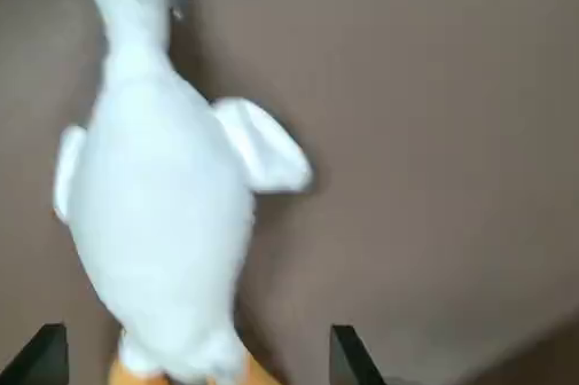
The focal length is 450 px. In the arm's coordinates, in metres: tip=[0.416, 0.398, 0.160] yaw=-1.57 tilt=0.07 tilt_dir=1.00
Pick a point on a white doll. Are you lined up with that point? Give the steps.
White doll: pixel (162, 174)
Where the gripper would land: (219, 265)
Offset right in the picture: about -0.027 m
Offset up in the picture: about 0.049 m
Picture right, in the arm's axes = (cos(yaw), sin(yaw)) = (cos(-1.57), sin(-1.57)) = (0.001, -1.000)
Picture up, in the arm's axes = (-sin(yaw), cos(yaw)) = (1.000, 0.001)
Move = offset right * picture right + offset up * picture up = -0.027 * (0.001, -1.000) + 0.049 * (1.000, 0.001) = (0.049, 0.027) m
Goal = tip + move = (0.416, 0.398) + (0.049, 0.027) = (0.465, 0.425) m
Length of the move = sqrt(0.049^2 + 0.027^2) = 0.056 m
Lined up (within 0.02 m)? 0.056 >= 0.02, so no
